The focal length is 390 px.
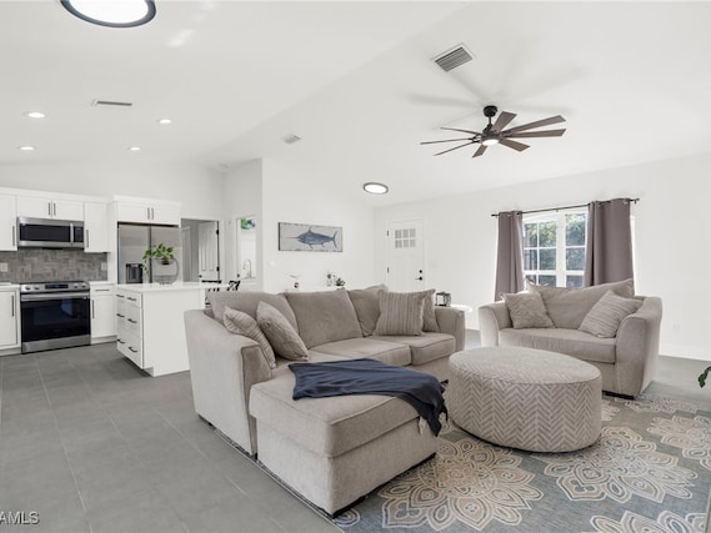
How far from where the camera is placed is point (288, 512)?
5.71ft

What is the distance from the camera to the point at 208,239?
7.60 meters

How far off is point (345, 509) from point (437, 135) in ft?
14.4

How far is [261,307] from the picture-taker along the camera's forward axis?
2704 mm

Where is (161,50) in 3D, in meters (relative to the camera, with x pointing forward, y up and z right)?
(2.77, 1.56, -1.39)

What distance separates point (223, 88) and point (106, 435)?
3.02 m

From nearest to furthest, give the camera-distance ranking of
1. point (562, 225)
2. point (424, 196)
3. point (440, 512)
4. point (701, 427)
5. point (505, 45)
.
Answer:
point (440, 512) → point (701, 427) → point (505, 45) → point (562, 225) → point (424, 196)

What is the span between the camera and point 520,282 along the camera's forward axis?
5.90m

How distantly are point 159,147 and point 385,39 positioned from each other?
3840 millimetres

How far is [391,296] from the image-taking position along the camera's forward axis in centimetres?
371

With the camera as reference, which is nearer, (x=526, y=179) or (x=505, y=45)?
(x=505, y=45)

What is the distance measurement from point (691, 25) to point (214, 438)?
437 cm

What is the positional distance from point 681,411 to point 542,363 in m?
1.34

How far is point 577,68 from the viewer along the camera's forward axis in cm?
335

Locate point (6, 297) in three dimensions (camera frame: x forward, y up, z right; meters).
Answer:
(4.76, -0.39, -4.32)

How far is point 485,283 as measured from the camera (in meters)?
6.48

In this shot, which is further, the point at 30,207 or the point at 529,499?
the point at 30,207

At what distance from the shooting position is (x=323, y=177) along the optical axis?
23.0 ft

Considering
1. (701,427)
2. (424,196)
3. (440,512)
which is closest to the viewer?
(440,512)

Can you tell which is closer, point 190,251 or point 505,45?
point 505,45

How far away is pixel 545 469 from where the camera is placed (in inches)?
82.8

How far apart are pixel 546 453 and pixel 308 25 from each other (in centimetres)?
323

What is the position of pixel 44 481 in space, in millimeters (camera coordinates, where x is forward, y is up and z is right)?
(2002, -1120, -1622)
